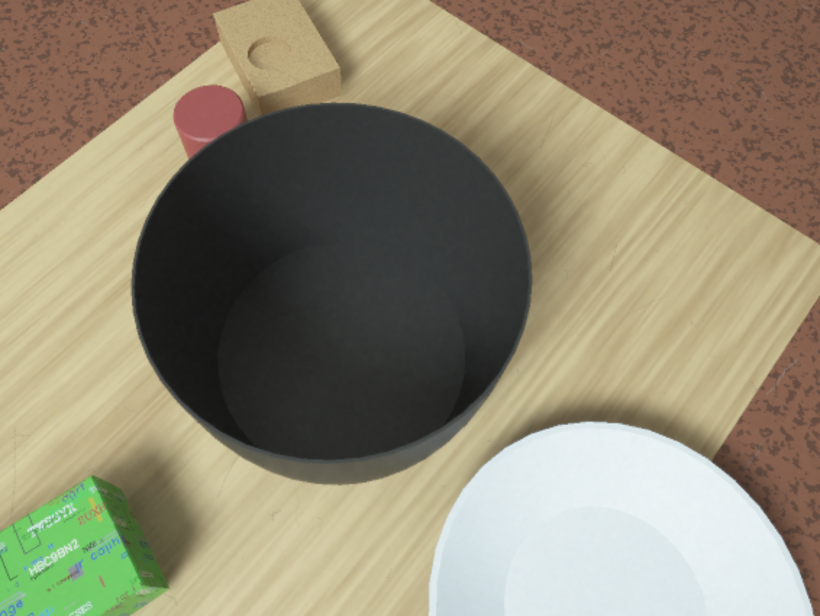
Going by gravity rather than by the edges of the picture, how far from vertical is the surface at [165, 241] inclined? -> About 1 deg
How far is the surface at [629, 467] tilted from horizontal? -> About 35 deg
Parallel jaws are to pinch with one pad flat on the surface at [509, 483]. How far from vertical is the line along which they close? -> About 35 deg
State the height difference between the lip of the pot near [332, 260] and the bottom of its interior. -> About 4 inches
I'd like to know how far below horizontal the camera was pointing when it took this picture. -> About 67 deg
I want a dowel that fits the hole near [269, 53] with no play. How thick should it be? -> About 1 inch
